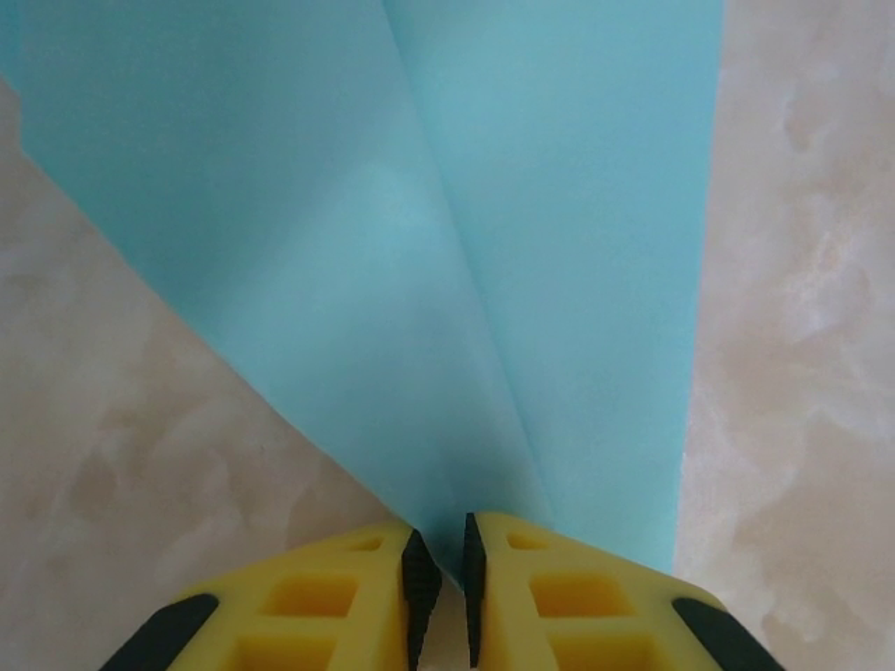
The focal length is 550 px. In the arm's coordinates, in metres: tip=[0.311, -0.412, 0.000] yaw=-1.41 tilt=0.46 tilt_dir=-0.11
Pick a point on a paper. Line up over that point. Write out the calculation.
Paper: pixel (421, 213)
Going straight down, the gripper lands at: (443, 541)
Offset right in the picture ≈ -0.005 m
Offset up in the picture ≈ 0.053 m
Picture right, in the arm's axes = (cos(yaw), sin(yaw)) = (cos(-1.41), sin(-1.41)) = (0.160, -0.987)
Picture up, in the arm's axes = (-sin(yaw), cos(yaw)) = (0.987, 0.160)
Move = offset right × picture right + offset up × picture up = -0.005 × (0.160, -0.987) + 0.053 × (0.987, 0.160) = (0.052, 0.013) m
Goal = tip + move = (0.311, -0.412) + (0.052, 0.013) = (0.363, -0.399) m
Distance to move = √(0.052² + 0.013²) = 0.054 m
Lined up before the move (within 0.02 m)? 0.054 ≥ 0.02, so no
